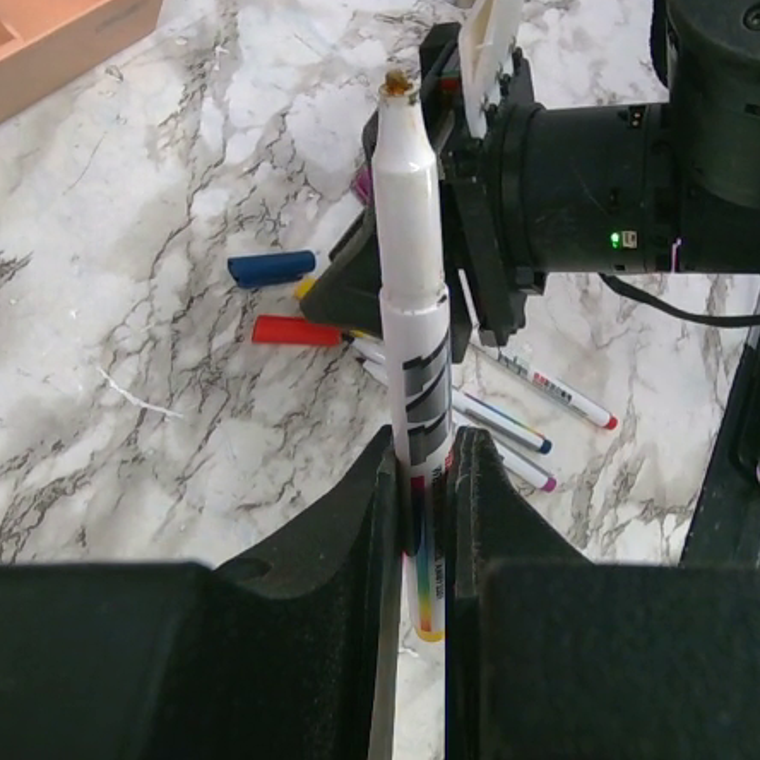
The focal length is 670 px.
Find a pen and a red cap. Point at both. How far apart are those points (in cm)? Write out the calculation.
Pen: pixel (555, 389), depth ≈ 39.8 cm
Red cap: pixel (271, 329), depth ≈ 30.7 cm
Gap across the image ≈ 14.6 cm
Depth gap = 39.8 - 30.7 = 9.1 cm
Straight-line distance = sqrt(gap across the image^2 + depth gap^2) = sqrt(14.6^2 + 9.1^2) = 17.2 cm
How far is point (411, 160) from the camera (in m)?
0.081
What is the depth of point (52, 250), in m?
0.274
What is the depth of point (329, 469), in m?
0.314
